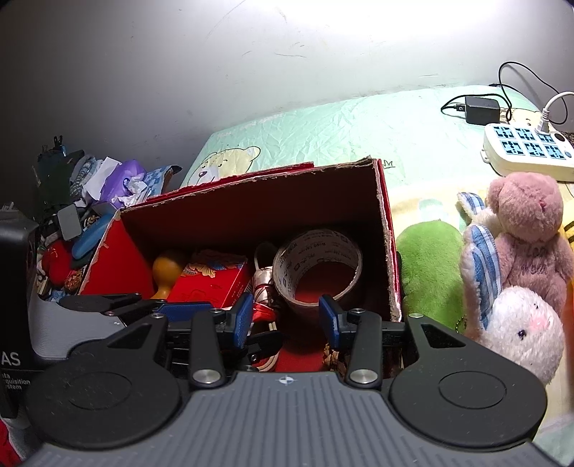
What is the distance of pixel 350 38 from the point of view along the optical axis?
0.417 metres

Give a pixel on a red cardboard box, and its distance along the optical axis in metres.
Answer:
[250,200], 0.242 metres

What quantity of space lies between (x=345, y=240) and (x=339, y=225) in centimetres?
1.6

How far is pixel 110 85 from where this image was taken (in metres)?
0.518

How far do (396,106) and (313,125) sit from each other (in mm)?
174

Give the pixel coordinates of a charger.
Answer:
(481, 107)

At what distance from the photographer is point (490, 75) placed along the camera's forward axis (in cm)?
39.0

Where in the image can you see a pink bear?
(527, 230)

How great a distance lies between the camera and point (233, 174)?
1.565ft

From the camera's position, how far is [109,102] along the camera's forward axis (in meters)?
0.562

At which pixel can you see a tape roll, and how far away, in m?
[316,259], 0.293 m

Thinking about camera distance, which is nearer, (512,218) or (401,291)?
(512,218)

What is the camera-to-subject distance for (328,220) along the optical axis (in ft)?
0.821

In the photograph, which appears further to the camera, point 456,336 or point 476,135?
point 476,135

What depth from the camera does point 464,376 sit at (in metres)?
0.049

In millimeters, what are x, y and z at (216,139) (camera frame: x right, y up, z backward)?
(-170, 222, -599)

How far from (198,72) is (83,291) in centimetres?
51.2

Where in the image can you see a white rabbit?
(520, 327)

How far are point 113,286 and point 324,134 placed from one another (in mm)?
415

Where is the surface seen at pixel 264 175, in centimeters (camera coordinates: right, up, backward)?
(-1.9, 4.7, -21.8)

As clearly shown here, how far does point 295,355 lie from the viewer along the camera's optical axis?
0.799 feet

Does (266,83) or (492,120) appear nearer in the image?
(492,120)

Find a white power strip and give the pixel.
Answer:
[527,147]
